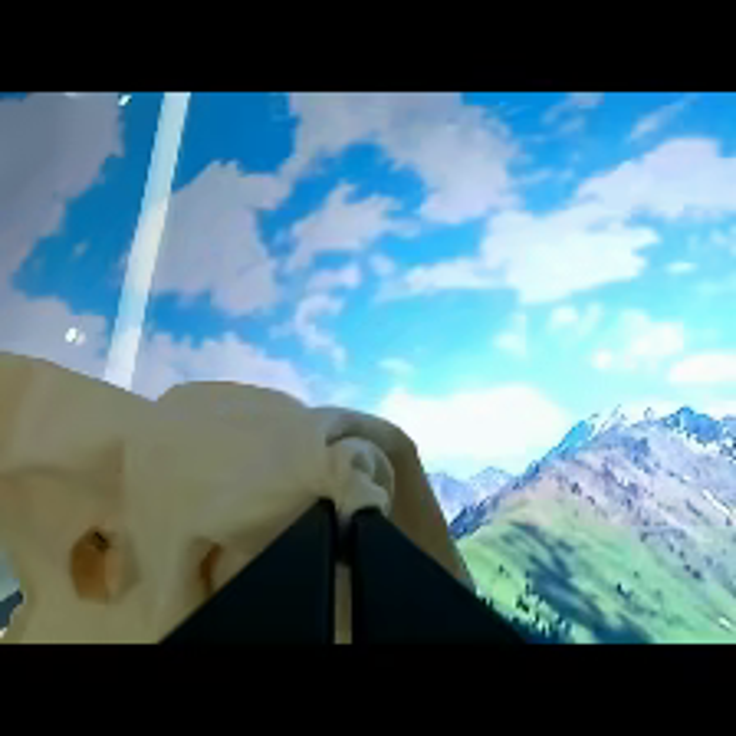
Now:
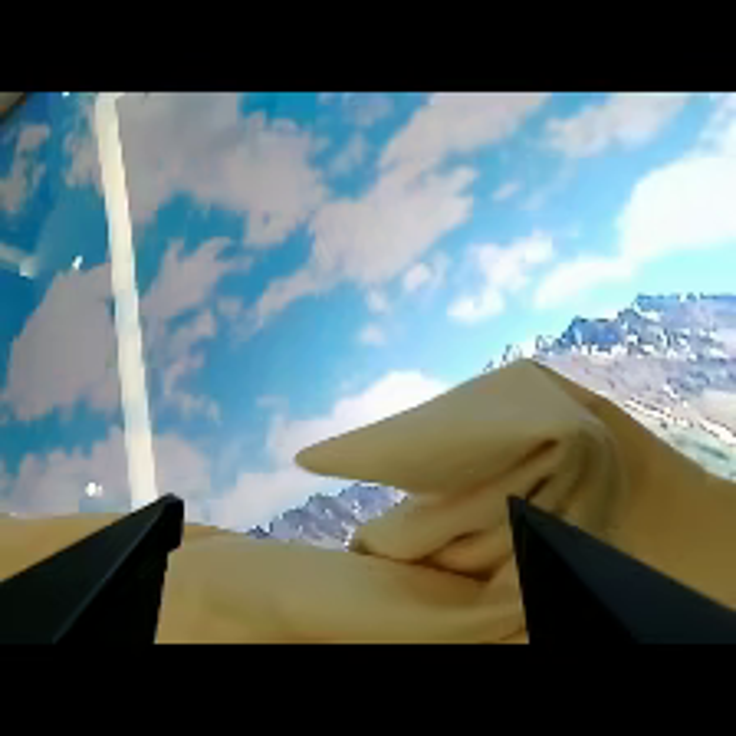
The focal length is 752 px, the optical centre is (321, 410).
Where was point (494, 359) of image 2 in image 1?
[602, 412]
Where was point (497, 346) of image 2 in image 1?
[611, 401]
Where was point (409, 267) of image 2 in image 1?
[559, 303]
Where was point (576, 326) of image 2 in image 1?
[683, 414]
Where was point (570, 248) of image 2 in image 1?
[709, 347]
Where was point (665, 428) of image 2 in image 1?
[728, 526]
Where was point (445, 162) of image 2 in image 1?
[629, 222]
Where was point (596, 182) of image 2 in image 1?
out of view
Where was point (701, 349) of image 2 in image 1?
out of view
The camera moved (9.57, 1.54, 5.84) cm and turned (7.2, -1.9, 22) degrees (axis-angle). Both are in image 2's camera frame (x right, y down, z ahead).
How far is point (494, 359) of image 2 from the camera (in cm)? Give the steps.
Match in image 1: (602, 412)
Lens distortion: small
Corrected for the turn = (602, 412) rotated by (-7.2, 1.9, -22) degrees = (628, 393)
Parallax in x = 628 - 494 = 134 px
Pixels from centre = 628 - 321 = 307 px
Depth = (focal length × move right - pixels from centre × move ahead) / parallax = (752 × 9.57 - 307 × 5.84) / 134 = (7196.64 - 1792.88) / 134 = 5403.76 / 134 = 40.3 cm
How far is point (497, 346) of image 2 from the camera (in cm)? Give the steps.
Match in image 1: (611, 401)
Lens distortion: small
Corrected for the turn = (611, 401) rotated by (-7.2, 1.9, -22) degrees = (632, 380)
Parallax in x = 632 - 497 = 135 px
Pixels from centre = 632 - 321 = 311 px
Depth = (focal length × move right - pixels from centre × move ahead) / parallax = (752 × 9.57 - 311 × 5.84) / 135 = (7196.64 - 1816.24) / 135 = 5380.4 / 135 = 39.9 cm
